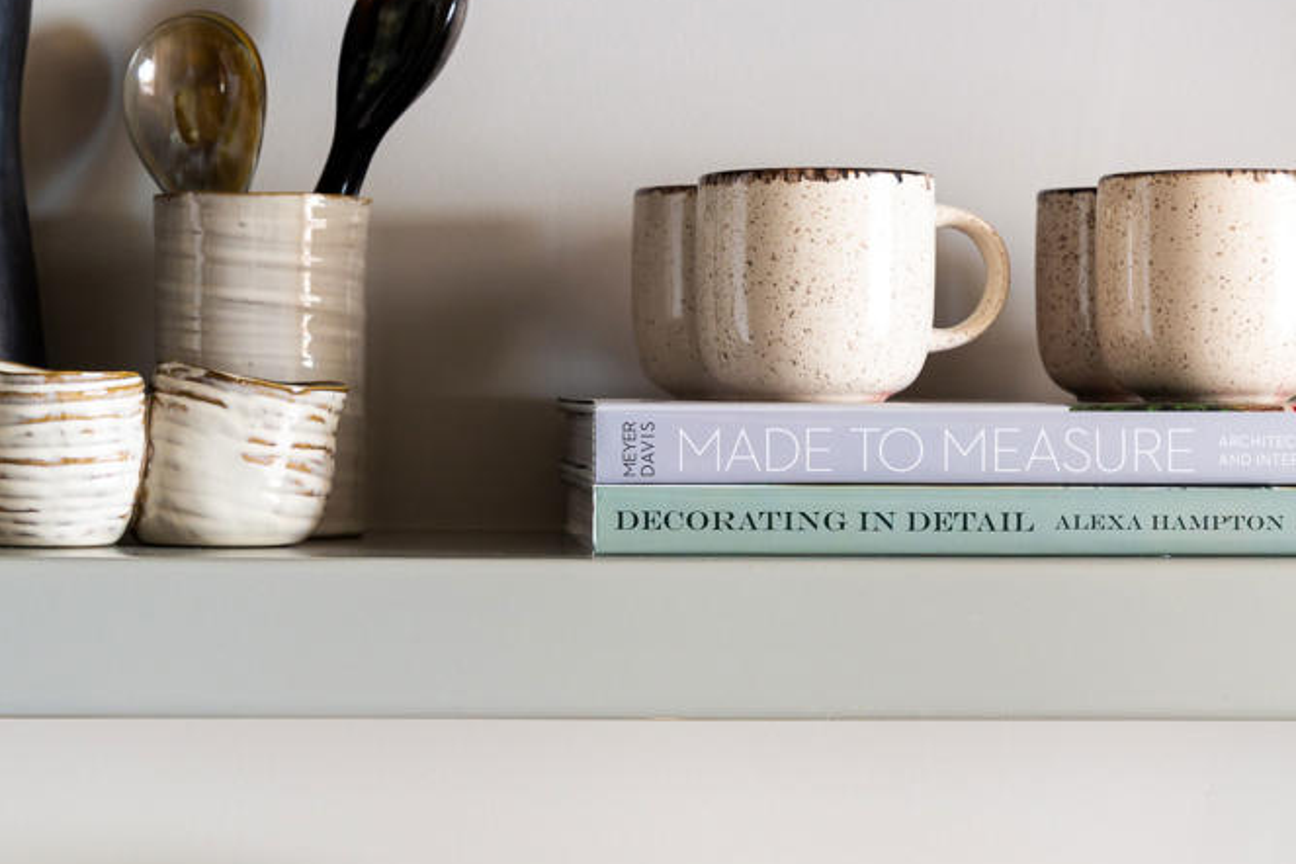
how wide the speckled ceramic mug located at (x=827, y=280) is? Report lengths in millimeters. 116 mm
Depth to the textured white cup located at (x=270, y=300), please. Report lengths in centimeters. 127 cm
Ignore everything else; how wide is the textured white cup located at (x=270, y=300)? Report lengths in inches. 4 in
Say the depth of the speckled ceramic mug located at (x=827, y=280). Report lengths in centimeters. 120 cm
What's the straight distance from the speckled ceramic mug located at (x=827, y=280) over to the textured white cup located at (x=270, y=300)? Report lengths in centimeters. 22 cm
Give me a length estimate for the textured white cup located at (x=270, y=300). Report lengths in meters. 0.15 m
